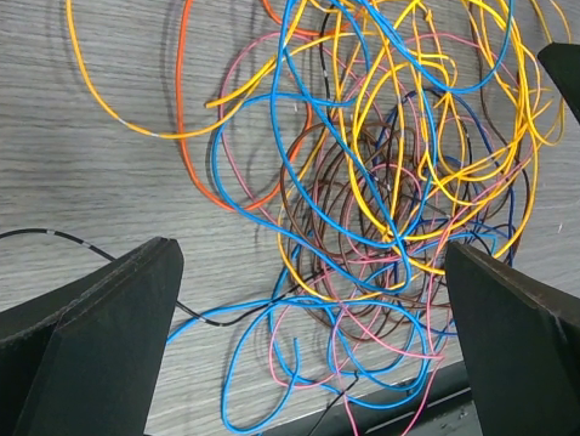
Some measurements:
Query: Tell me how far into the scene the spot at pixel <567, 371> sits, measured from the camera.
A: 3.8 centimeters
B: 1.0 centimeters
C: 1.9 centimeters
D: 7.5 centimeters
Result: D
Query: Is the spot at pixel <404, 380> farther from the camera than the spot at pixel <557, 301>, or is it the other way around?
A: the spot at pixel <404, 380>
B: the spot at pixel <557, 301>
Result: A
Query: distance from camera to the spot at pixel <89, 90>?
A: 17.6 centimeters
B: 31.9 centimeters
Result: A
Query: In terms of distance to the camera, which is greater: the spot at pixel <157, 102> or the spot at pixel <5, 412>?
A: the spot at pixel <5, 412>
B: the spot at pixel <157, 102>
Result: B
